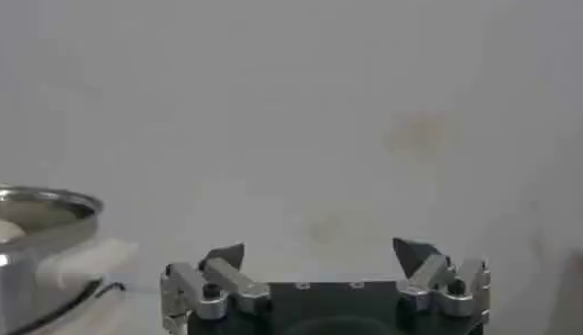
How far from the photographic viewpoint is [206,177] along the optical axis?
0.67m

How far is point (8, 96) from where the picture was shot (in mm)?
686

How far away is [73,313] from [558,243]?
72.3 cm

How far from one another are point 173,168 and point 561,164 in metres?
0.68

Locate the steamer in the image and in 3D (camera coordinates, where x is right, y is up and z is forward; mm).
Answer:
(8, 245), at (-201, -55, 266)

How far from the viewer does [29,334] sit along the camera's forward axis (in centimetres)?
27.9

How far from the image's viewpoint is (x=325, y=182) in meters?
0.65

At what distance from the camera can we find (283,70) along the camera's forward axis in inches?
25.19

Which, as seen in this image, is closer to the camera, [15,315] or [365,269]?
[15,315]

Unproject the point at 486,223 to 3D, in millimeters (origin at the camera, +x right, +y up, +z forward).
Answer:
(343, -99, 634)

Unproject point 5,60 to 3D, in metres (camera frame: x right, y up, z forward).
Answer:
(-0.525, 0.196, 0.681)

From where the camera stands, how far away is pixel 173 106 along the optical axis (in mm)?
663

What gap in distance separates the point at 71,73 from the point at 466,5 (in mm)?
706

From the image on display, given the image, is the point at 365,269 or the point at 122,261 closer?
the point at 122,261

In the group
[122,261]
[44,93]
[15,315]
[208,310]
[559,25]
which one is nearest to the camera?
[208,310]

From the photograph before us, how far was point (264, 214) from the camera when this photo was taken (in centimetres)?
66.6

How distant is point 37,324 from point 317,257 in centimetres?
45.0

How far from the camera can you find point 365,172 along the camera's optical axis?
0.64m
